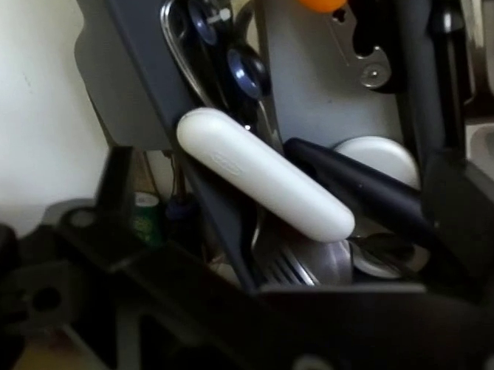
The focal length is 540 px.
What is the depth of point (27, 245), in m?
0.114
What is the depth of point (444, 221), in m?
0.149
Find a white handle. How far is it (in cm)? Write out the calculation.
Pixel: (215, 140)
Edges: (251, 196), (281, 155)
Apparent span = √((281 − 251)² + (196 − 155)²) = 51 px
Actual span ≈ 2.5 cm
Depth = focal length × actual span ÷ apparent span = 540 × 2.5 ÷ 51 = 26.5 cm
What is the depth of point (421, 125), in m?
0.253
